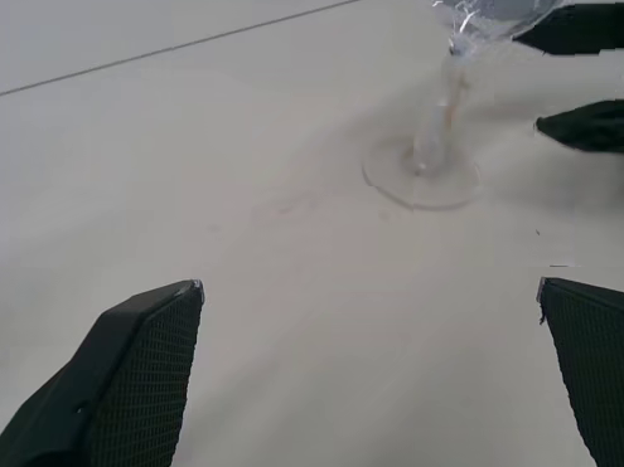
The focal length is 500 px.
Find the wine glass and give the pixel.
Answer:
(441, 135)

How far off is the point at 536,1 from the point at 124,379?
7.78 inches

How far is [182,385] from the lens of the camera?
91 millimetres

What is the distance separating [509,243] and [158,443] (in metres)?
0.202

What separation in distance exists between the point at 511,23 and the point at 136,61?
0.224 metres

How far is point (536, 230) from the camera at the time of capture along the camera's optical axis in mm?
245

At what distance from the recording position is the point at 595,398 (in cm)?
7.9

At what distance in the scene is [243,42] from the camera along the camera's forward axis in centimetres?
35.1

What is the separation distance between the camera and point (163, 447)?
0.079m

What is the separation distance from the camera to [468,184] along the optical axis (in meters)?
0.266

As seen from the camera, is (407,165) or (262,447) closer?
(262,447)

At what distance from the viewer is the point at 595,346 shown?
0.265 feet

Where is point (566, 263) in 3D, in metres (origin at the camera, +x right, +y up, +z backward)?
(0.121, -0.014, -0.230)

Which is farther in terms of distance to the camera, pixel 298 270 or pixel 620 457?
pixel 298 270

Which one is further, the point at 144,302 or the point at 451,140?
the point at 451,140

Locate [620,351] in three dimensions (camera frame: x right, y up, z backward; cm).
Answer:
(4.8, -1.8, -7.4)

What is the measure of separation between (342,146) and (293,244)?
0.083m

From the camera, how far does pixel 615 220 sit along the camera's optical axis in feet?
0.841
